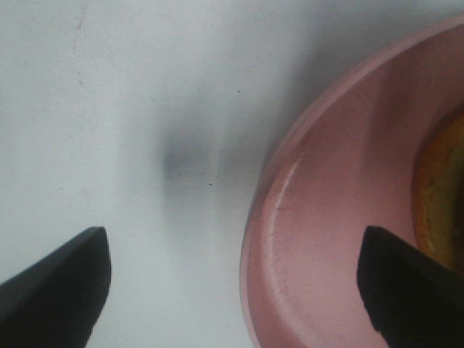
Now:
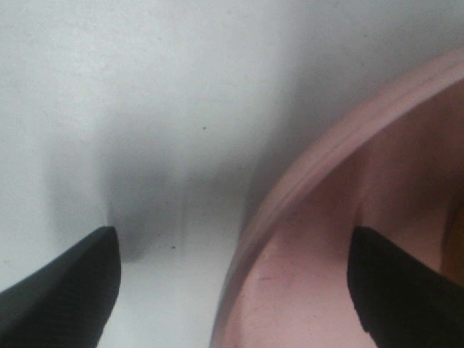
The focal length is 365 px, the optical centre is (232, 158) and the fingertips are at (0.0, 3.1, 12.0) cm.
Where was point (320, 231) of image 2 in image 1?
[320, 169]
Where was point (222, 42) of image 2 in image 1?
[254, 30]
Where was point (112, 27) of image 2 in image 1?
[181, 17]
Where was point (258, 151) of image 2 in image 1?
[276, 110]
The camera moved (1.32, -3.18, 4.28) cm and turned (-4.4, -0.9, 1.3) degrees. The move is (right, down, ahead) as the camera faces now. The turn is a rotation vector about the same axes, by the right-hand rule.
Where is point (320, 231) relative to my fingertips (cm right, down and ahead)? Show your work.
Match in image 1: (320, 169)
Lens distortion: small
Corrected for the turn = (320, 169) rotated by (4.4, 0.9, -1.3) degrees = (326, 139)
Shift in y = 139 - 231 = -92 px
Pixels from centre = 139 - 158 = -19 px
Depth = (focal length * move down - pixels from centre * move ahead) / shift = (365 * (-3.18) - (-19) * 4.28) / (-92) = (-1160.7 - (-81.32)) / (-92) = -1079.38 / (-92) = 11.7 cm
Right of the camera = (x - centre x) * depth / focal length = (320 - 232) * 11.7 / 365 = 2.8 cm
Down from the camera = (y - centre y) * depth / focal length = (231 - 158) * 11.7 / 365 = 2.3 cm
From the fingertips = (right, down, depth) - fingertips = (2.8, 2.3, 11.7) - (0.0, 3.1, 12.0) = (2.8, -0.8, -0.3) cm
Would closing now pinch that exact spot? maybe
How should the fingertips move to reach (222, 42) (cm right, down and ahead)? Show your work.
Match in image 1: (254, 30)
Lens distortion: small
Corrected for the turn = (254, 30) rotated by (4.4, 0.9, -1.3) degrees = (257, -3)
Shift in y = -3 - 42 = -45 px
Pixels from centre = -3 - 158 = -161 px
Depth = (focal length * move down - pixels from centre * move ahead) / shift = (365 * (-3.18) - (-161) * 4.28) / (-45) = (-1160.7 - (-689.08)) / (-45) = -471.62 / (-45) = 10.5 cm
Right of the camera = (x - centre x) * depth / focal length = (222 - 232) * 10.5 / 365 = -0.3 cm
Down from the camera = (y - centre y) * depth / focal length = (42 - 158) * 10.5 / 365 = -3.3 cm
From the fingertips = (right, down, depth) - fingertips = (-0.3, -3.3, 10.5) - (0.0, 3.1, 12.0) = (-0.3, -6.4, -1.5) cm
Would closing now pinch that exact spot? no
